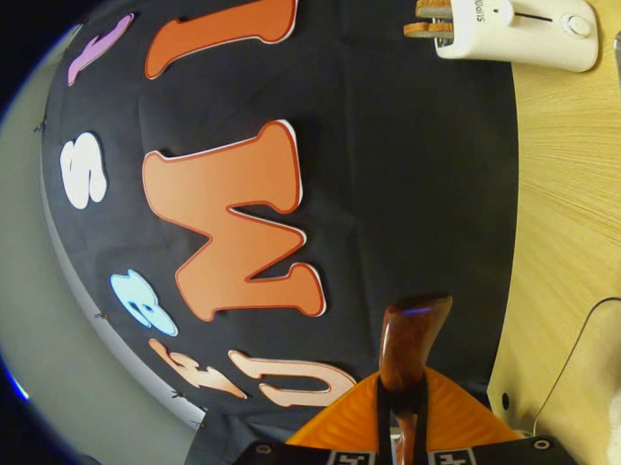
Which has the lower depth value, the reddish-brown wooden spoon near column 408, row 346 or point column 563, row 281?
Of the reddish-brown wooden spoon near column 408, row 346 and point column 563, row 281, the one in front from the camera's view is the reddish-brown wooden spoon near column 408, row 346.
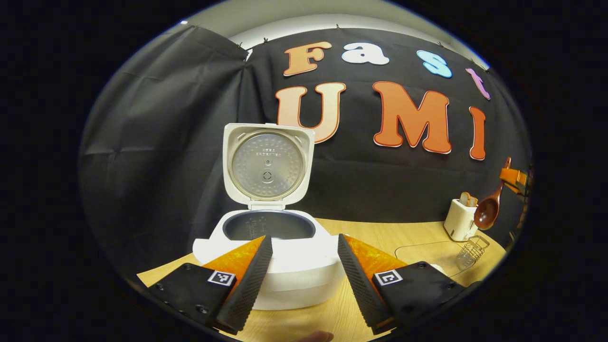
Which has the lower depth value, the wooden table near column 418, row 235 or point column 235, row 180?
Of the wooden table near column 418, row 235 and point column 235, row 180, the one in front from the camera's view is point column 235, row 180.
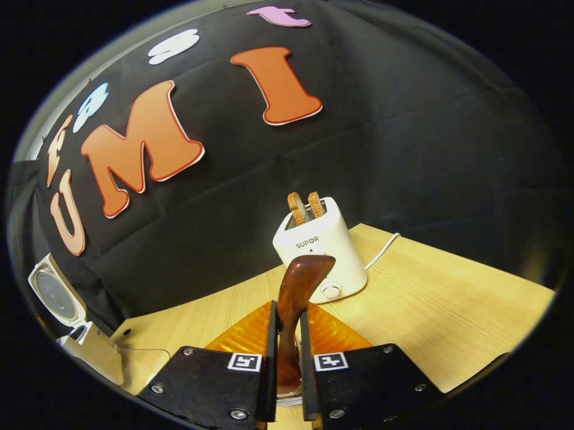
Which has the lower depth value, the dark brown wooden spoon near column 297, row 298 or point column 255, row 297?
Of the dark brown wooden spoon near column 297, row 298 and point column 255, row 297, the one in front from the camera's view is the dark brown wooden spoon near column 297, row 298.
